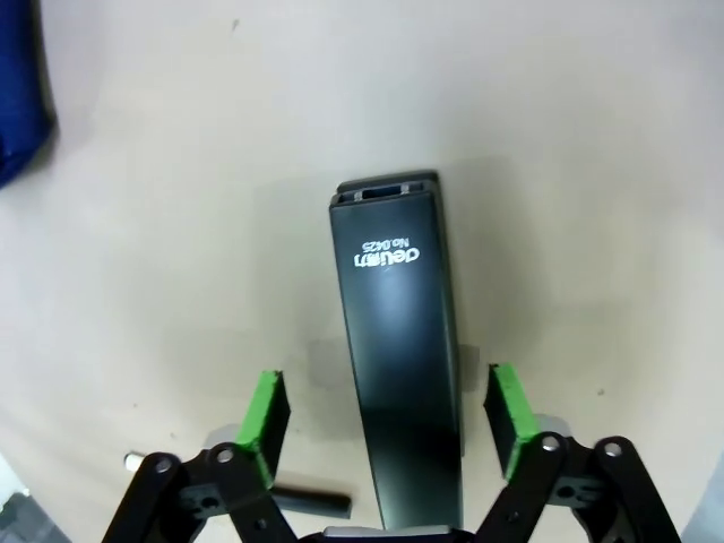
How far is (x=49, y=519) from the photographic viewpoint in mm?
312

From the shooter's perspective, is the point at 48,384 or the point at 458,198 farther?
the point at 48,384

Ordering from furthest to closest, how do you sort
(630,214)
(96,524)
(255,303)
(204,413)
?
(96,524), (204,413), (255,303), (630,214)

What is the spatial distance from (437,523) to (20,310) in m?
0.241

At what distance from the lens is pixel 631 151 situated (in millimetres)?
113

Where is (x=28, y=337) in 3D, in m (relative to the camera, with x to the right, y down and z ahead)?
(-0.200, 0.034, 0.188)

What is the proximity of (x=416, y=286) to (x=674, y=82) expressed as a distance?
117mm

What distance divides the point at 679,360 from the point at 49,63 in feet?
0.995

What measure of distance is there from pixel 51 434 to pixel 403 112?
30.9cm

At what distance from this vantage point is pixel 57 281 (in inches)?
6.56

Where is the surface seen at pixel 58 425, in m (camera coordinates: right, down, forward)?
(-0.209, 0.100, 0.217)

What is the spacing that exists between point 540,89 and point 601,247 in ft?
0.189

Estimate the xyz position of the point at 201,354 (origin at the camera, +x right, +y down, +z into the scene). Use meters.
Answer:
(-0.069, 0.032, 0.168)

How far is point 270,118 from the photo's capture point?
0.126 m

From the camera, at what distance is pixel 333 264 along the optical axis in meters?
0.143

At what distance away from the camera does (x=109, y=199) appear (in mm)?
145

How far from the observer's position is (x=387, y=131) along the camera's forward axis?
124 mm

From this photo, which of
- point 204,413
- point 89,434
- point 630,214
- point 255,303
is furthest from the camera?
point 89,434

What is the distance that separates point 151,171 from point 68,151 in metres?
0.048

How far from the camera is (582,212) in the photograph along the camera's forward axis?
0.124 metres

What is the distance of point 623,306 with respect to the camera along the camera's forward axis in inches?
5.26

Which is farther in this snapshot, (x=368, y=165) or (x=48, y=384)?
(x=48, y=384)
